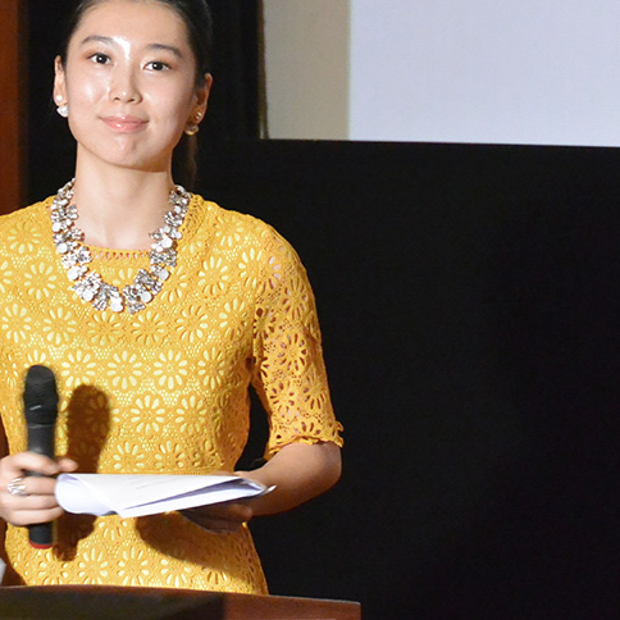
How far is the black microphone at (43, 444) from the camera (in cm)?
1168.0
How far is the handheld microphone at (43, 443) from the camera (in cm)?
1168.0
